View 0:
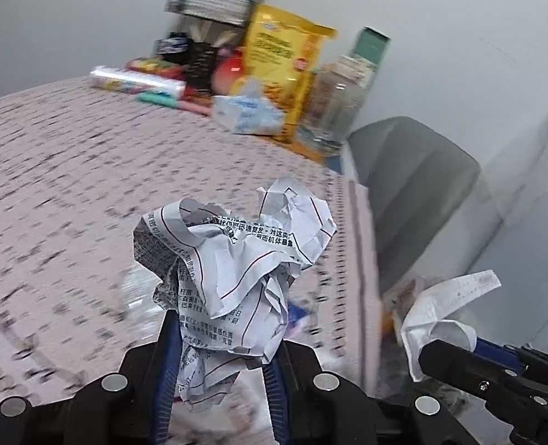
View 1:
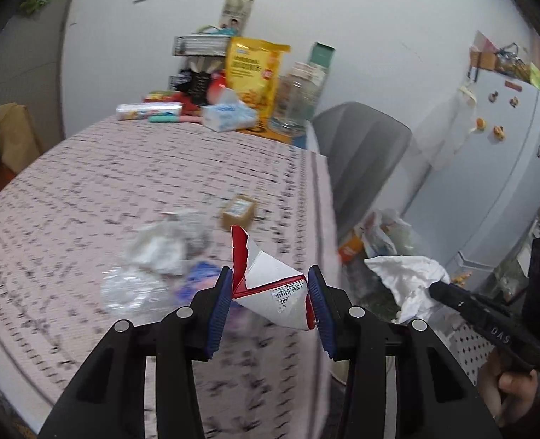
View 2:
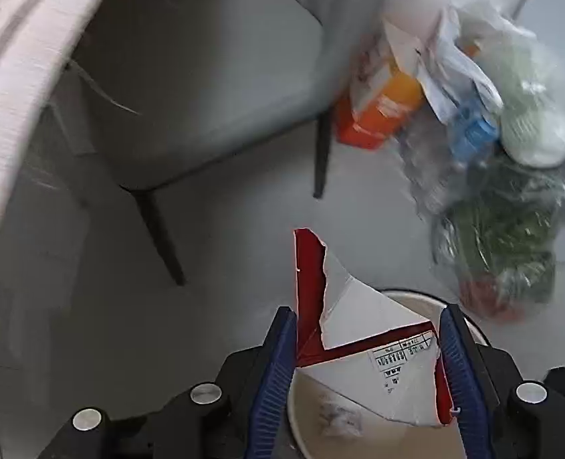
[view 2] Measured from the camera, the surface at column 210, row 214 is 933 millimetres away.
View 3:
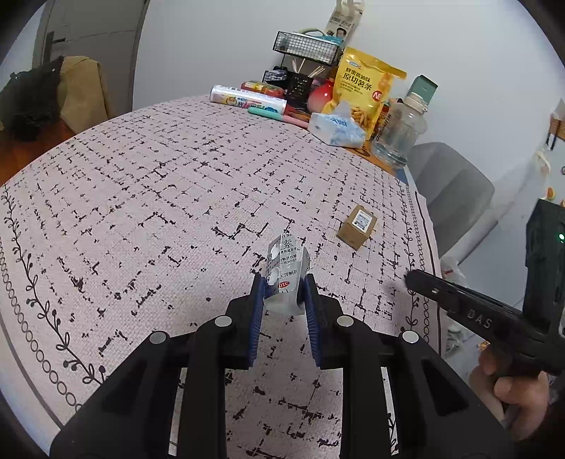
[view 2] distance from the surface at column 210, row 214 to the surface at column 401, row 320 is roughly 830 millimetres
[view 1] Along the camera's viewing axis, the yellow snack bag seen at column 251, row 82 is 610 millimetres out.
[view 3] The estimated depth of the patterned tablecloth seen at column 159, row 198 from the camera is 208 millimetres.
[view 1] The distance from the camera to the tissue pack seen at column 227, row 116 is 502 millimetres.
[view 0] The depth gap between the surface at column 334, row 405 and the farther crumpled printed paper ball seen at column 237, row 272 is 24 millimetres.
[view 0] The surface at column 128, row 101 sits 599 millimetres from the camera.
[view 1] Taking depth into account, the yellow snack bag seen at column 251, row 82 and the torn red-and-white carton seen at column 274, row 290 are 692 millimetres apart.
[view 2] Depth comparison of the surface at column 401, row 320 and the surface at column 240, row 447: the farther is the surface at column 401, row 320.
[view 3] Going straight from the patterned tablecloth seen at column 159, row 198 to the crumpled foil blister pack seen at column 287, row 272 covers 169 millimetres.
